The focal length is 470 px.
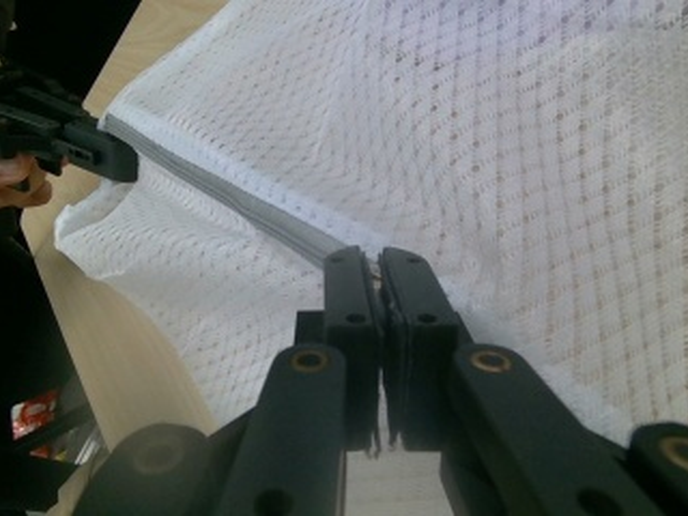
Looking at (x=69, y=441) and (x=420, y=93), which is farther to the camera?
(x=69, y=441)

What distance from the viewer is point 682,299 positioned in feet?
0.368

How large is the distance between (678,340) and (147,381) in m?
0.232

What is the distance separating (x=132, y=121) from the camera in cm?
22.2

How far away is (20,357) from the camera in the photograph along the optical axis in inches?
51.34

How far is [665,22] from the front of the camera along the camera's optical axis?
4.90 inches

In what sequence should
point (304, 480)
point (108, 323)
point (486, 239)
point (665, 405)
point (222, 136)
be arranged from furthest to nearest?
point (108, 323) > point (222, 136) > point (486, 239) > point (665, 405) > point (304, 480)

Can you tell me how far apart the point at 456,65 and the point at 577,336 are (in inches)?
3.91

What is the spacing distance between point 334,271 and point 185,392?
16.1 centimetres

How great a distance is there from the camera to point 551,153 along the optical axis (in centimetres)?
13.8

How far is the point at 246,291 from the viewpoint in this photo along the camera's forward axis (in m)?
0.177

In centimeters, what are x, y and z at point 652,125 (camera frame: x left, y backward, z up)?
(-8.0, -12.3, 3.5)

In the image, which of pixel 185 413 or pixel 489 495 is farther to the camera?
pixel 185 413

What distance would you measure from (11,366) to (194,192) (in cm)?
145.1

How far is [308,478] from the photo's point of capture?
4.7cm

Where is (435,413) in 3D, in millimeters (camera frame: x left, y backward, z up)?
(-15, -77, -26)

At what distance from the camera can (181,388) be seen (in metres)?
0.226

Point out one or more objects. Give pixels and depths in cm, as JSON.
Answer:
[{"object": "grey strip", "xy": [244, 205], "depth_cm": 17.7}]
